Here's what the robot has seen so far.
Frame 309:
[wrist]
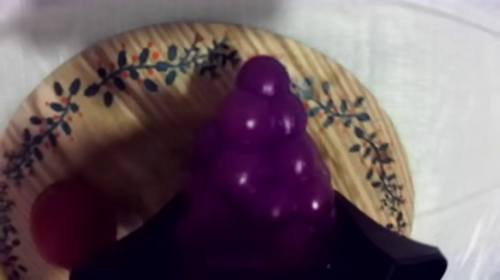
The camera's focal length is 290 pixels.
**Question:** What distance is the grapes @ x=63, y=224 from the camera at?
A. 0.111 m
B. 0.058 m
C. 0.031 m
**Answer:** A

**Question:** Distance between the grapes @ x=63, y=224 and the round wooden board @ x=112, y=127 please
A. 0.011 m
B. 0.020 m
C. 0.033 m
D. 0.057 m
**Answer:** D

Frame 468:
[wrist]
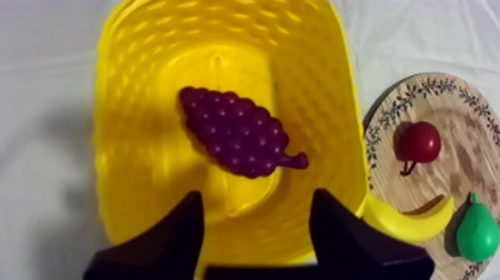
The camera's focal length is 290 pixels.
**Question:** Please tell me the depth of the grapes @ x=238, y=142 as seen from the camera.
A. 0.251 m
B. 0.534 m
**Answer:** A

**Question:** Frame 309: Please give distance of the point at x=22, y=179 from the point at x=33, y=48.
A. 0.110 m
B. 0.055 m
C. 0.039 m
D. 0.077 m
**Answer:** D

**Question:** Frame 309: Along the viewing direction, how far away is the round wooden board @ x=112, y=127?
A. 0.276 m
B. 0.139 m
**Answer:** B

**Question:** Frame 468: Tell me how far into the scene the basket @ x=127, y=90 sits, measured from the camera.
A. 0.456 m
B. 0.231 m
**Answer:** B

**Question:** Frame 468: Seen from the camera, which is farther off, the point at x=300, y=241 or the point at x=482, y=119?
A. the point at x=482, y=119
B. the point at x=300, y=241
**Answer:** A

